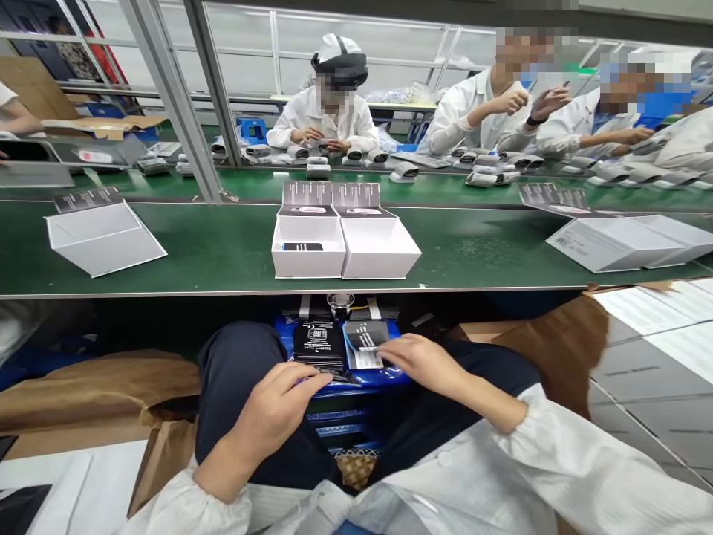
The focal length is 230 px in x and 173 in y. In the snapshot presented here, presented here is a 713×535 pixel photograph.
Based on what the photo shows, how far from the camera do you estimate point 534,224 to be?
0.76 metres

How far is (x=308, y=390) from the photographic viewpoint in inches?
10.39

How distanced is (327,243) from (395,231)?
137 millimetres

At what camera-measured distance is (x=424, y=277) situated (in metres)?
0.46

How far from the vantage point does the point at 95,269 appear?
1.086ft

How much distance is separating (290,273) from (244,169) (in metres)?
0.69

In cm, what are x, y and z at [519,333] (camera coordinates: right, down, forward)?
(35.4, 19.0, 57.0)

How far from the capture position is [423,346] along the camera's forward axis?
0.35 m

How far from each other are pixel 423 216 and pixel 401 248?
1.13 meters

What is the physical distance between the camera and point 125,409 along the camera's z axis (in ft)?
1.06

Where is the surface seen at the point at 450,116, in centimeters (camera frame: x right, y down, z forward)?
(41.8, -90.2, 109.0)

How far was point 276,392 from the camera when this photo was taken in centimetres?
25.0

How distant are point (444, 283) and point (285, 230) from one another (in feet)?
1.09

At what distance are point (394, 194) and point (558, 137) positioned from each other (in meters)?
1.03

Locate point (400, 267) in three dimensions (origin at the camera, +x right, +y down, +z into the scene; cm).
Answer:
(7.1, 0.0, 40.2)

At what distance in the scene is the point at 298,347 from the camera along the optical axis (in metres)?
0.42

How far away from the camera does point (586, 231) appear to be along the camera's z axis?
1.853 feet

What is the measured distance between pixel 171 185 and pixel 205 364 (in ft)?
2.38
